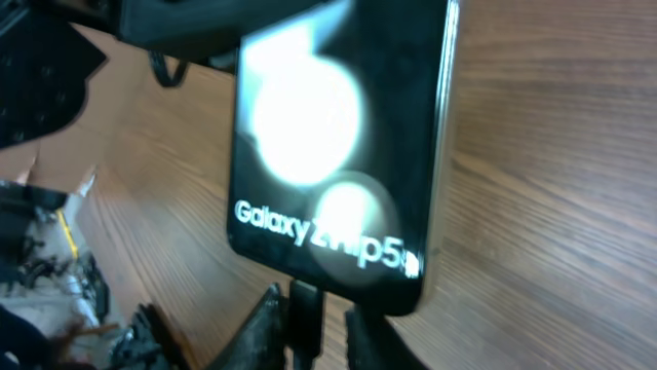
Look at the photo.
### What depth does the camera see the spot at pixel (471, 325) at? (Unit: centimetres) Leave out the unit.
25.7

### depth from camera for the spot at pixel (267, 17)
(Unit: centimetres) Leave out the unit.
9.2

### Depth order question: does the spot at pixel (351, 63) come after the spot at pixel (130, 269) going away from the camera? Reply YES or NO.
NO

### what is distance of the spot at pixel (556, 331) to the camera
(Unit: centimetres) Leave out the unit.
22.8

